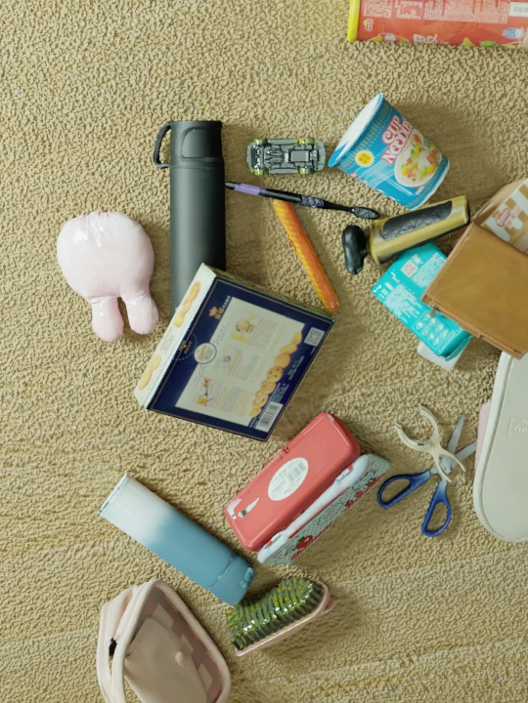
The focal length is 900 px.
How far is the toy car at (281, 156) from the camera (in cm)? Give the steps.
Edges: (246, 157), (325, 156)
Actual span parallel to the image plane ≈ 9.2 cm
Span in the image = sqrt((325 - 246)^2 + (157 - 156)^2) = 79 px
Depth = focal length * actual span / span in the image = 900 * 9.2 / 79 = 104.8 cm
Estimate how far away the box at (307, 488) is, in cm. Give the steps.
Edges: (243, 547), (355, 439)
Actual span parallel to the image plane ≈ 19.7 cm
Span in the image = sqrt((355 - 243)^2 + (547 - 439)^2) = 156 px
Depth = focal length * actual span / span in the image = 900 * 19.7 / 156 = 113.7 cm
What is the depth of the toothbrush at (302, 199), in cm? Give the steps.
Edges: (225, 183), (380, 215)
Actual span parallel to the image plane ≈ 18.4 cm
Span in the image = sqrt((380 - 225)^2 + (215 - 183)^2) = 158 px
Depth = focal length * actual span / span in the image = 900 * 18.4 / 158 = 104.8 cm
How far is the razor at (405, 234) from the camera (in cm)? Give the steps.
Edges: (344, 251), (470, 218)
Actual span parallel to the image plane ≈ 14.6 cm
Span in the image = sqrt((470 - 344)^2 + (251 - 218)^2) = 130 px
Depth = focal length * actual span / span in the image = 900 * 14.6 / 130 = 101.1 cm
